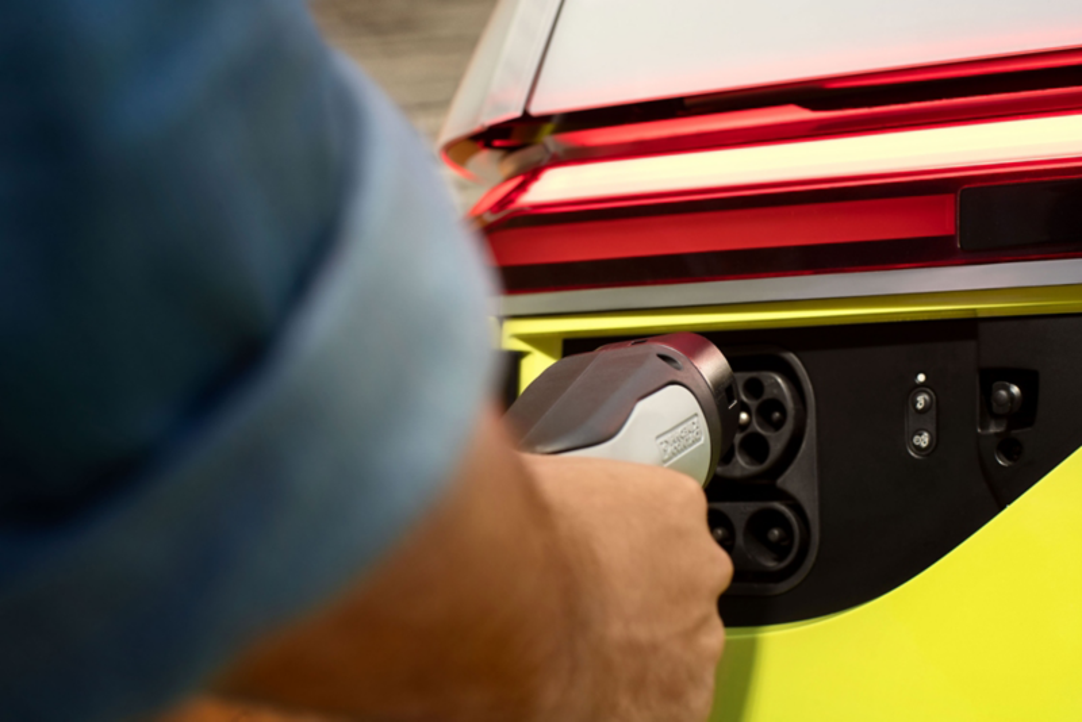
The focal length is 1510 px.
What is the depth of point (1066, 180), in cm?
79.1
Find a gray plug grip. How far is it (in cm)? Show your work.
Position in the image: (634, 404)
Edge pixels: (507, 413), (735, 399)
Apparent size = √((735 - 507)² + (413 - 399)²) = 228 px
Actual size ≈ 13.0 cm
Depth = focal length × actual size / apparent size = 1510 × 13.0 / 228 = 86.1 cm
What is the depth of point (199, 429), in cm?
45.9
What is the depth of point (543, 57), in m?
0.87
